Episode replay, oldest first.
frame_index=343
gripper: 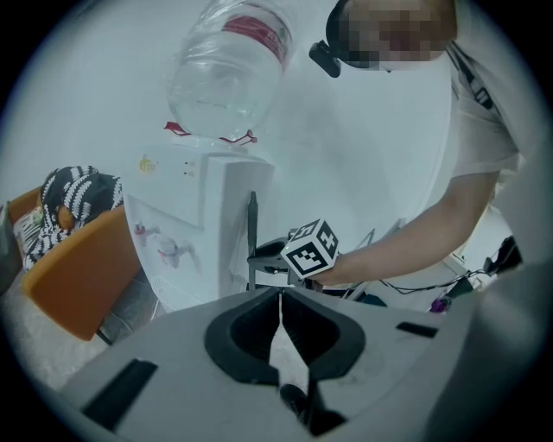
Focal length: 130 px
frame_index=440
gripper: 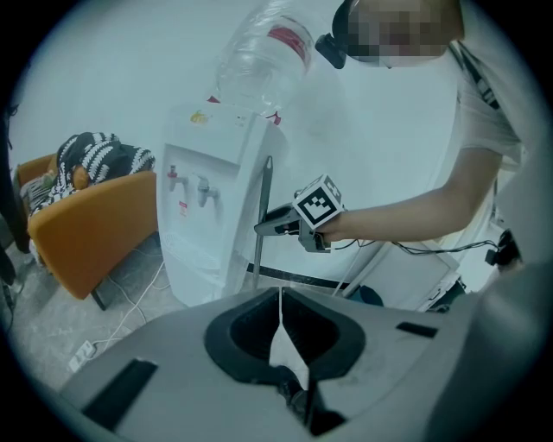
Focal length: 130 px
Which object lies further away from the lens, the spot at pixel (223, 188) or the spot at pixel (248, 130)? The spot at pixel (223, 188)
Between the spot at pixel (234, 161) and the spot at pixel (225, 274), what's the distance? 30.6 centimetres
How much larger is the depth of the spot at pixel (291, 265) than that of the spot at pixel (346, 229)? 66.8 centimetres
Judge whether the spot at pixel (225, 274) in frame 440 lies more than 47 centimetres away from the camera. No
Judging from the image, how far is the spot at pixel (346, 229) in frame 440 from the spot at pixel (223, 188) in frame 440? 27.5 centimetres
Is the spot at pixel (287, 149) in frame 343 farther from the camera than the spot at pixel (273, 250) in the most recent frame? No
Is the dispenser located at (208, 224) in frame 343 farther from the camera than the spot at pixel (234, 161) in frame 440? No
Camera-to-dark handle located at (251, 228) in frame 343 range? 27.2 centimetres
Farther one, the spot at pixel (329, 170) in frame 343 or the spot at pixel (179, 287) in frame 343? The spot at pixel (329, 170) in frame 343
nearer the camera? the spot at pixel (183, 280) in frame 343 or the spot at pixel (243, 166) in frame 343 The spot at pixel (243, 166) in frame 343
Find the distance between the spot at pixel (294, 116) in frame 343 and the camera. 43.5 centimetres
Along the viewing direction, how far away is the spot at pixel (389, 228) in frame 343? 70.5 centimetres
